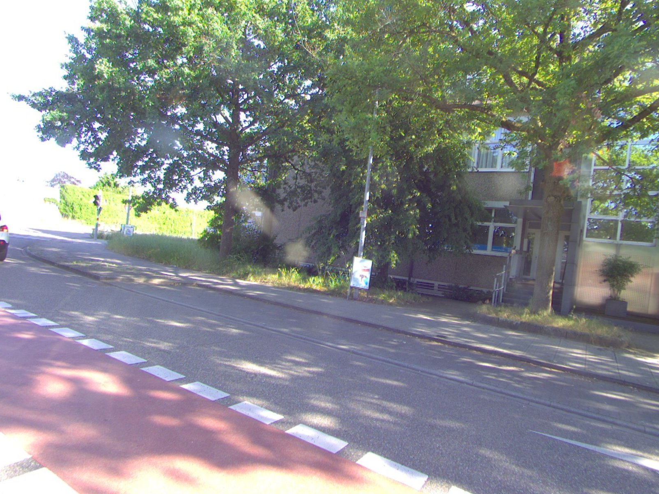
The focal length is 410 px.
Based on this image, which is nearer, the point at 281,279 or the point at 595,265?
the point at 281,279

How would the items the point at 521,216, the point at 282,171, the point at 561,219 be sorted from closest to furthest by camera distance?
the point at 561,219, the point at 521,216, the point at 282,171

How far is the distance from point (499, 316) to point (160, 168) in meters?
14.9

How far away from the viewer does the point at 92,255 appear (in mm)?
17217

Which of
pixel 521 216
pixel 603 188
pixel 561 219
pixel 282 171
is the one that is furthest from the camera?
pixel 282 171

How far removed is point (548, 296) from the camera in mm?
10158

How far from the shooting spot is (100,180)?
253ft

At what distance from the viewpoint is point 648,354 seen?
8483 mm

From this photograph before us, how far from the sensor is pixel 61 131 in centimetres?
1420

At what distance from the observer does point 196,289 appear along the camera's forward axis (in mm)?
11532

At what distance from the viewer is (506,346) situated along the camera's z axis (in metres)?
7.97

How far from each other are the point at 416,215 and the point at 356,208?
209 cm

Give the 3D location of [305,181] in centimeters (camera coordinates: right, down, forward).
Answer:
(-141, -379, 2468)

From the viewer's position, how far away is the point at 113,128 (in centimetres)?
1553

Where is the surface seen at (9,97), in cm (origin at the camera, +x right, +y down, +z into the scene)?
(-983, -441, 1300)

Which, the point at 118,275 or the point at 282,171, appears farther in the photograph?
the point at 282,171

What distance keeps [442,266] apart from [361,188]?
8.04 m

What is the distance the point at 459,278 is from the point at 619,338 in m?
10.4

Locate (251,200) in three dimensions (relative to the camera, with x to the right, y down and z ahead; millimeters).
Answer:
(-4410, -2527, 23325)

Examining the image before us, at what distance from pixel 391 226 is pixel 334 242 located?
2081mm

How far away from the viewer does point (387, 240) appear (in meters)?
14.0

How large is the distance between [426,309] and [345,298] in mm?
2452

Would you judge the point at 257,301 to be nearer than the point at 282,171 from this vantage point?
Yes
